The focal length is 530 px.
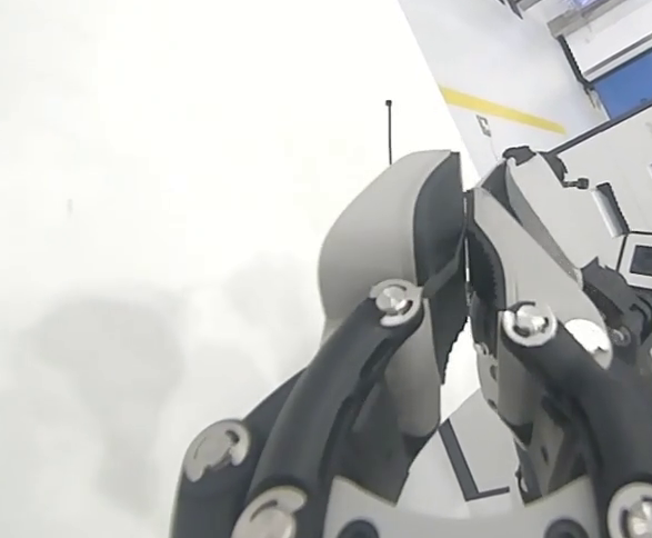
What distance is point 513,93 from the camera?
8.231 feet

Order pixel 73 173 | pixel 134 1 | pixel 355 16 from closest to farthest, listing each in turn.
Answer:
1. pixel 73 173
2. pixel 134 1
3. pixel 355 16

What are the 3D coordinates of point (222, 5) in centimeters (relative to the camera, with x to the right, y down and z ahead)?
(-7.3, -18.3, 35.8)

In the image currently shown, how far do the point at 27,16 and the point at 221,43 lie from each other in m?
0.112

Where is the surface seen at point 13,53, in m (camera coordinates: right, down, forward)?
(-0.135, -0.096, 0.250)

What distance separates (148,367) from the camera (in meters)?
0.244

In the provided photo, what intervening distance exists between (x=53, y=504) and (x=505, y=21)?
11.093ft

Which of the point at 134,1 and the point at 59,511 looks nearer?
the point at 59,511

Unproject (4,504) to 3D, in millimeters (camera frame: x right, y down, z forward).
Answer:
(-98, 72, 200)

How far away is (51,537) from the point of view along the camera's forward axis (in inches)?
8.04

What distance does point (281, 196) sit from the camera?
13.09 inches

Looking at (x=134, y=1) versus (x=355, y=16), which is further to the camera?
(x=355, y=16)

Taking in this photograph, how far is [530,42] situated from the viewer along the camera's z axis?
3.093 metres

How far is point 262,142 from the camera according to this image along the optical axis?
33.8cm

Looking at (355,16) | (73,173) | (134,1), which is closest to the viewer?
(73,173)

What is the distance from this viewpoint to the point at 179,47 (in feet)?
1.044

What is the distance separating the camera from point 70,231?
24.3 centimetres

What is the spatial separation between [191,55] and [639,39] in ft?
11.291

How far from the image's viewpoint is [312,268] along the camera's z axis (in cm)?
32.9

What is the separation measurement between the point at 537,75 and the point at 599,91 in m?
0.900

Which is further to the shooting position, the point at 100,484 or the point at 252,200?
the point at 252,200

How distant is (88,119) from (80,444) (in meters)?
0.142
